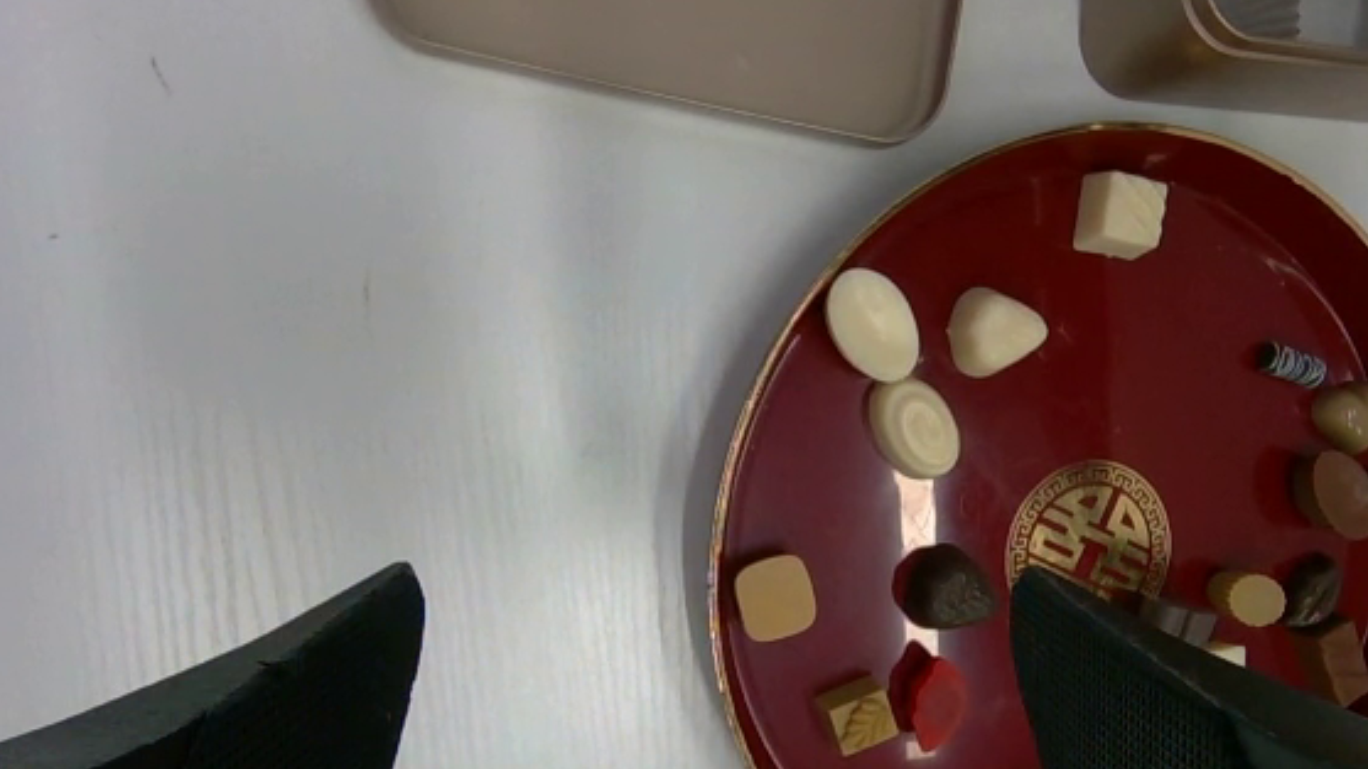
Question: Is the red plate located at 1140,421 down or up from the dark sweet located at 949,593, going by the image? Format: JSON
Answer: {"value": "up"}

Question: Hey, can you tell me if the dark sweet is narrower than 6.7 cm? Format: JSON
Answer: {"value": true}

